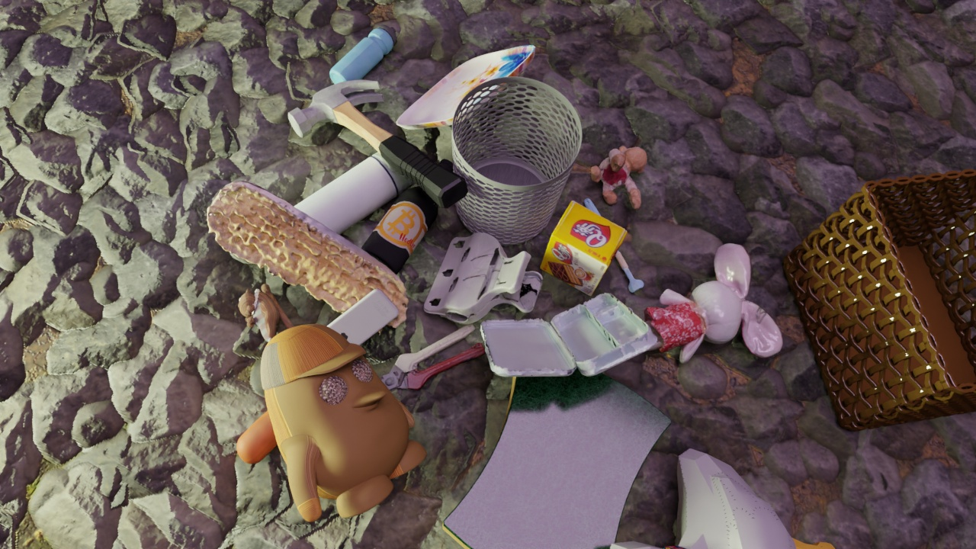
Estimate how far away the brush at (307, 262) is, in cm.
86.9
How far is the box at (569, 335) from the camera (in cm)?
83.3
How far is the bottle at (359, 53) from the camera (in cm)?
106.8
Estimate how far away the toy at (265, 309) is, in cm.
89.5
